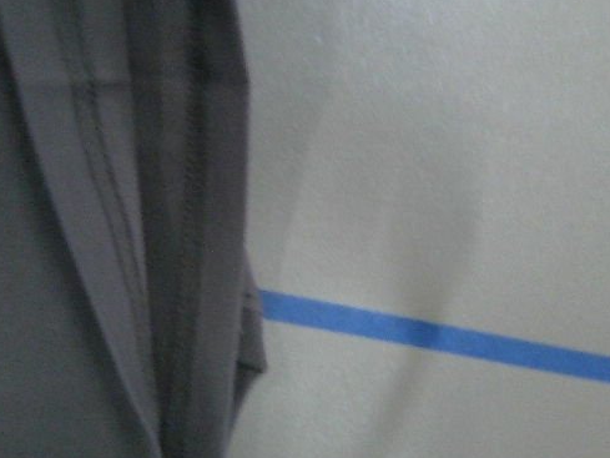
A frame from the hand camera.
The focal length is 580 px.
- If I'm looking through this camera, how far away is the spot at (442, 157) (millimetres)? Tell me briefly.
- The distance from the camera to the spot at (442, 157) is 196 millimetres.
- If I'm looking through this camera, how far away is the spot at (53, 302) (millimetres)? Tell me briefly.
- The distance from the camera to the spot at (53, 302) is 184 millimetres.
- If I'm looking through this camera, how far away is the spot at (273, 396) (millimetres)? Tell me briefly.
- The distance from the camera to the spot at (273, 396) is 199 millimetres.
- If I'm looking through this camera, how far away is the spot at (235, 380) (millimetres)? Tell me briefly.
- The distance from the camera to the spot at (235, 380) is 192 millimetres.
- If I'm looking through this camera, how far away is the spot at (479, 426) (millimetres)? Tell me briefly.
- The distance from the camera to the spot at (479, 426) is 207 millimetres.
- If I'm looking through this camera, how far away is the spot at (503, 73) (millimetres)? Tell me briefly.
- The distance from the camera to the spot at (503, 73) is 196 millimetres.
